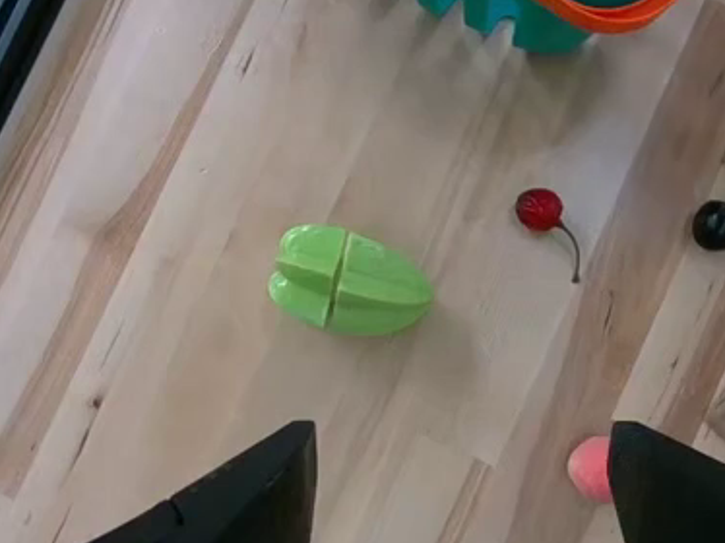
The TCP must translate sideways to align with the dark ball, by 13.9 cm to the right.
The side of the gripper that the red cherry is on is the right.
For the arm to point straight at the dark ball, its up/down shift in the gripper's own frame is 0.6 cm up.
Centering the tool tip on the light green ridged fruit calls for a sideways translation of 4.2 cm to the left.
